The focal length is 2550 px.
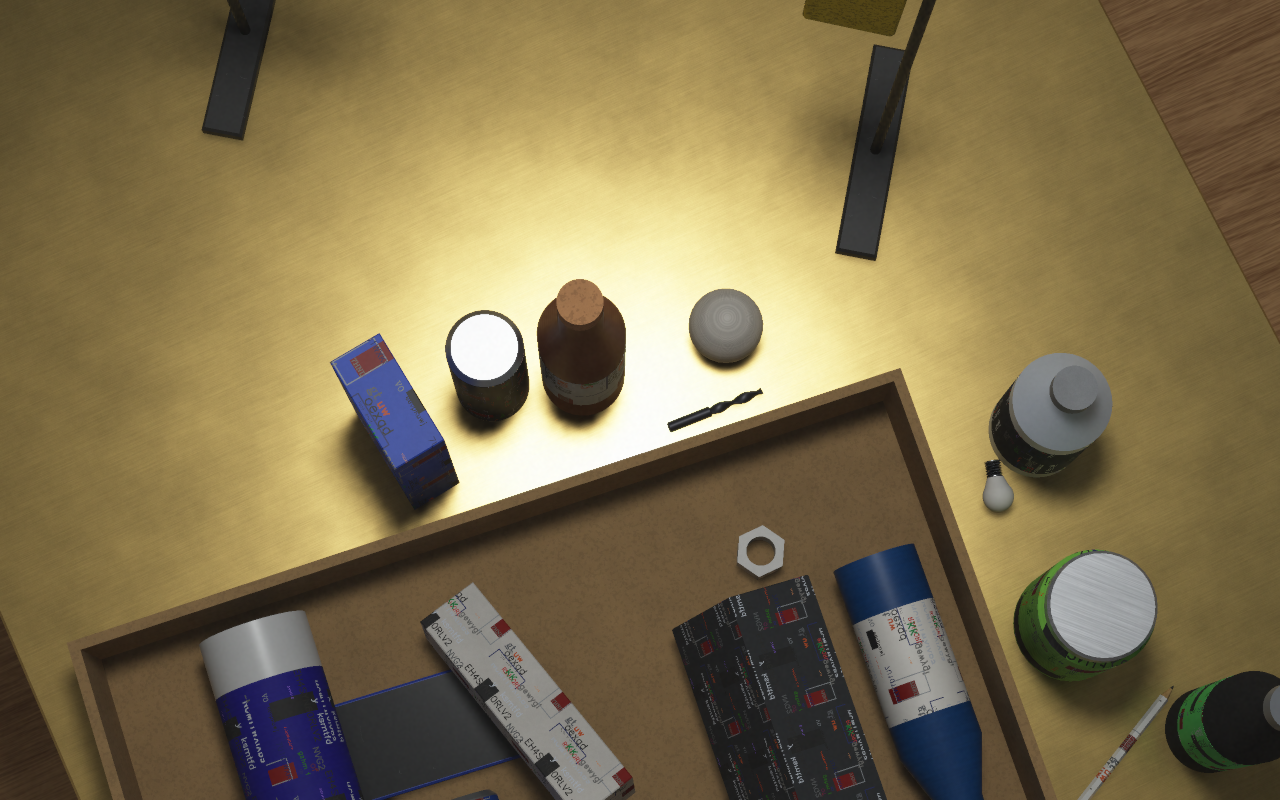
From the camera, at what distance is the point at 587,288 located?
161.5cm

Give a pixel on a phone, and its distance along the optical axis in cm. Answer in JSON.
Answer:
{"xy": [419, 736], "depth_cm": 177.8}

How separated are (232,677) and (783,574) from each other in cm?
39.3

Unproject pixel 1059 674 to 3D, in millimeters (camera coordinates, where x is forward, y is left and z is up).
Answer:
(1768, -291, -190)

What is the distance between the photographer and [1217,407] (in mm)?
1842

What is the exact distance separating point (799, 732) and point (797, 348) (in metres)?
0.304

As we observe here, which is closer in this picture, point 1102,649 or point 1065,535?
point 1102,649

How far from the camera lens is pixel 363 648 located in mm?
1798

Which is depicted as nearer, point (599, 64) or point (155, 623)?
point (155, 623)

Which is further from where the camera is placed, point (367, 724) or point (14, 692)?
point (14, 692)

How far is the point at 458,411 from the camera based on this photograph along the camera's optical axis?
183.4 centimetres

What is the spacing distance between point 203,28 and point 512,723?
571mm

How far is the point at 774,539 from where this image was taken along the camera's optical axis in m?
1.799

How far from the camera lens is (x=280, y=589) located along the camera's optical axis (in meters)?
1.757

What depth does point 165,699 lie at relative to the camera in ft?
5.869

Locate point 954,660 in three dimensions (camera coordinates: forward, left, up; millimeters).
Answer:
(1759, -217, -180)

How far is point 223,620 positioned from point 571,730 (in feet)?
0.881

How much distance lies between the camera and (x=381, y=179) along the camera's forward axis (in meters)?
1.866
